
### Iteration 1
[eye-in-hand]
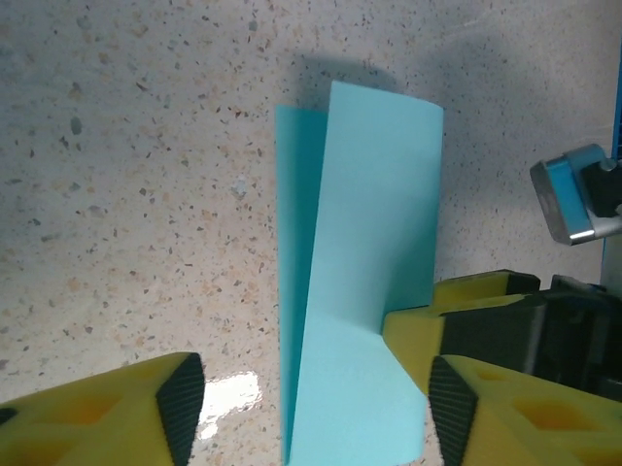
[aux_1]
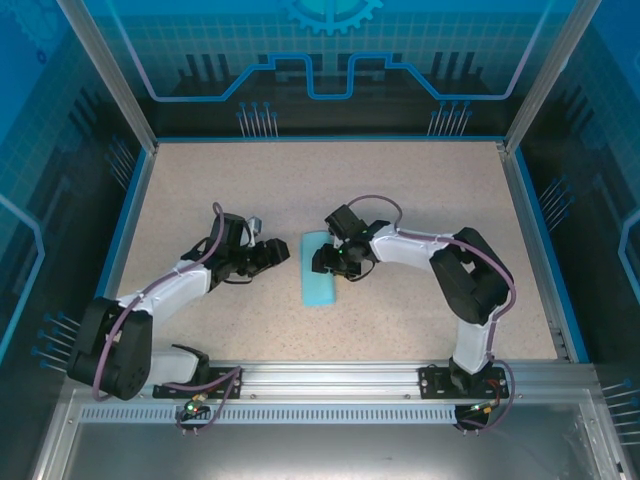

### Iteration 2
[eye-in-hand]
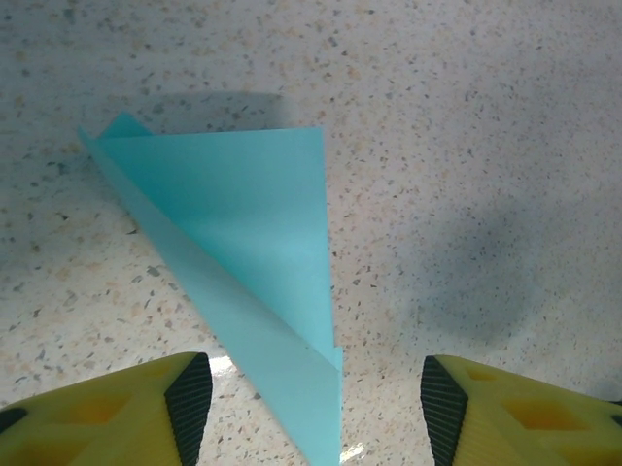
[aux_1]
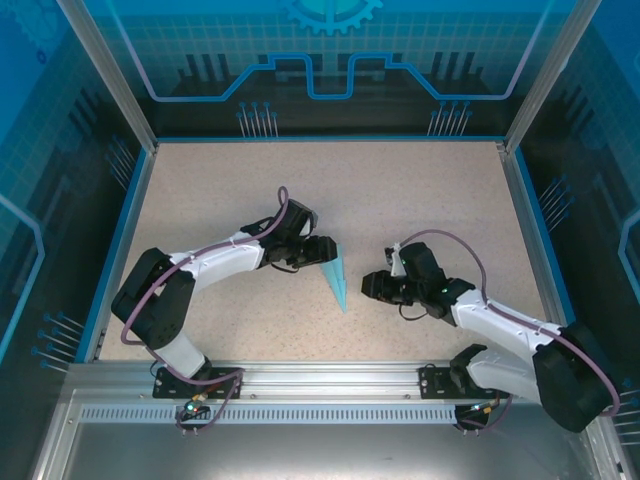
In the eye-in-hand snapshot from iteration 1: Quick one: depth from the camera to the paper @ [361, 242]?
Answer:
Around 18.4 centimetres
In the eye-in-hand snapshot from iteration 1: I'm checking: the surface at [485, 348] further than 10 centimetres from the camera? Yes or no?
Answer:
Yes
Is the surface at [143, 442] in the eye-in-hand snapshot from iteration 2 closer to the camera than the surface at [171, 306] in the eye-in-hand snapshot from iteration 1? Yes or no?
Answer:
Yes
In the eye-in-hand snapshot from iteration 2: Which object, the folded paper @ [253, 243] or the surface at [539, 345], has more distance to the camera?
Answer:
The surface at [539, 345]
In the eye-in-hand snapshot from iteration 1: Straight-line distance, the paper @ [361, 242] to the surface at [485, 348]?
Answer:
Around 7.0 centimetres
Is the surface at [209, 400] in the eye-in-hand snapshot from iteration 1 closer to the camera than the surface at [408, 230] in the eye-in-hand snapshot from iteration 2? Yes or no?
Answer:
Yes
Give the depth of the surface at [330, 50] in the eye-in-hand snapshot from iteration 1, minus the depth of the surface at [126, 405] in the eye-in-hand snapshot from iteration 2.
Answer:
12.5 centimetres
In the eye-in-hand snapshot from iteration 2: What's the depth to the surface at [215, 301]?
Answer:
Around 15.3 centimetres
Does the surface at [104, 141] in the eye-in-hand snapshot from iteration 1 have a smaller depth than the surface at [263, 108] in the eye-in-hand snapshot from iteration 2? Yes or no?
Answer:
Yes
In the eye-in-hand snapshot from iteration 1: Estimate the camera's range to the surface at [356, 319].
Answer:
Around 18.6 centimetres
